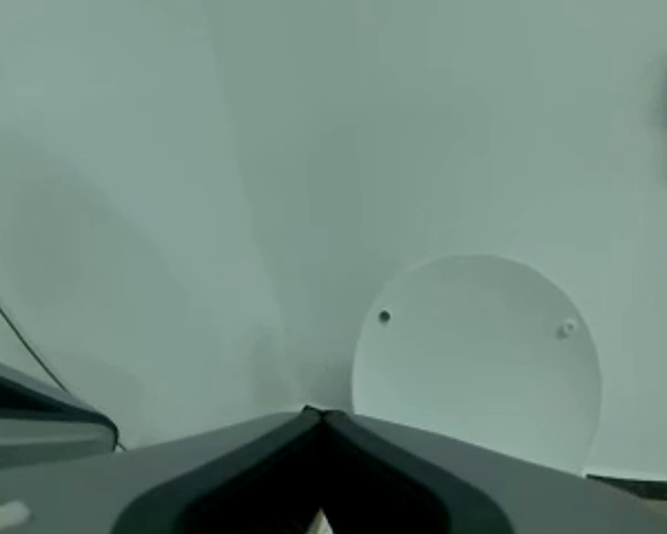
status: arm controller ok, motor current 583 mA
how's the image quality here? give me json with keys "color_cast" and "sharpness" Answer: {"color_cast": "greenish", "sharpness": "a bit soft"}
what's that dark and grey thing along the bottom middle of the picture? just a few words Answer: the gripper's fingers or jaws
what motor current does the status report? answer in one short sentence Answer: the motor current is 583 mA.
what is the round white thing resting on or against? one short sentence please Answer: it's on a plain, pale surface.
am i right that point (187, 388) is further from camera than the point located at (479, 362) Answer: yep
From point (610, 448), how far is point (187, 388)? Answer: about 1.129 m
